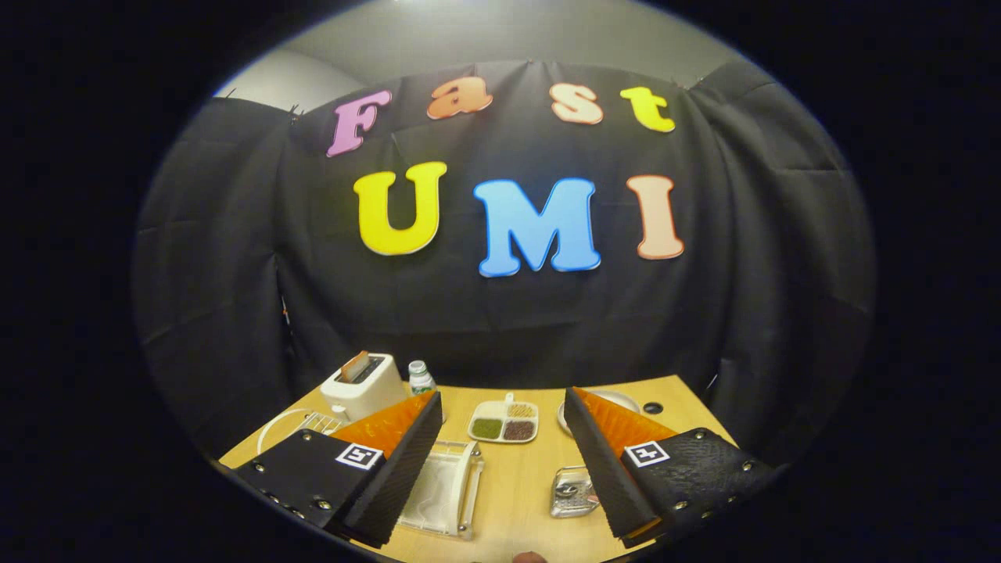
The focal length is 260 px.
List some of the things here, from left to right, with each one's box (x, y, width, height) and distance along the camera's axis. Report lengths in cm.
wire rack: [293, 411, 53, 25]; 41.5 cm
white toaster: [320, 353, 88, 69]; 47.1 cm
yellow letter: [353, 161, 94, 94]; 68.1 cm
white bottle: [408, 360, 38, 62]; 47.9 cm
white divided tray: [468, 393, 71, 50]; 56.5 cm
blue letter: [473, 178, 128, 99]; 66.8 cm
orange letter: [626, 175, 58, 85]; 66.9 cm

